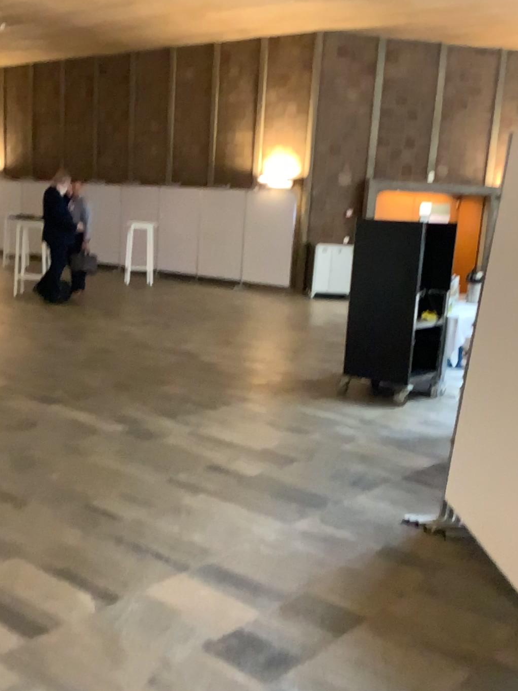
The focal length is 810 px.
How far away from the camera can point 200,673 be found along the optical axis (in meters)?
2.65

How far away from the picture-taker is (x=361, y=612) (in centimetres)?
315

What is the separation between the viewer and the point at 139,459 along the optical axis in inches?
189

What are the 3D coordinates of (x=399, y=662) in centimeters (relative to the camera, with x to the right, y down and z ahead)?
(49, 111, 280)

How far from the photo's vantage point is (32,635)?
280cm

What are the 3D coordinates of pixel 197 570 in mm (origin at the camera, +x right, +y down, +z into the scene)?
(-264, 961, 3425)

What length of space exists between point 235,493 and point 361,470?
3.03 feet

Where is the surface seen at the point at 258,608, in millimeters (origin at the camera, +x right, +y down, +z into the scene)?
(-2, 1026, 3124)

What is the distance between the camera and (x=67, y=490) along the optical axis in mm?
4245

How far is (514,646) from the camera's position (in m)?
2.97

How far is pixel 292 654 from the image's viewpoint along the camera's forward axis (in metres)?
2.81

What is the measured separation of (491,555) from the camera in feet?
11.7

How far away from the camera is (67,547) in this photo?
3.56 metres
